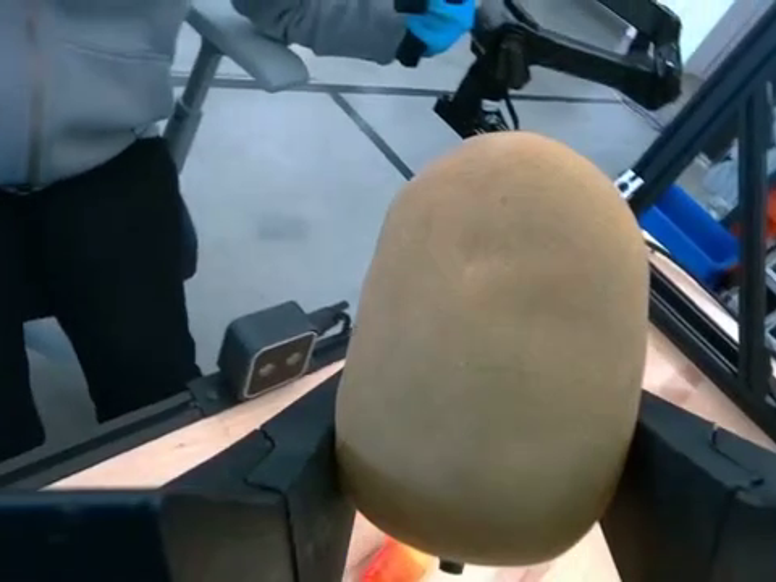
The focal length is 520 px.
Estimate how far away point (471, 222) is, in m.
0.076
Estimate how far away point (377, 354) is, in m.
0.077
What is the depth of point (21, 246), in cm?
59.4
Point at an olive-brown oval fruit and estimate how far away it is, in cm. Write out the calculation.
Pixel: (492, 338)
Edge pixels: (358, 314), (642, 383)
Apparent span = √((642 - 358)² + (383 - 314)²) = 292 px
True span ≈ 4.4 cm
Distance from the camera = focal length · true span / apparent span = 520 · 4.4 / 292 = 7.8 cm
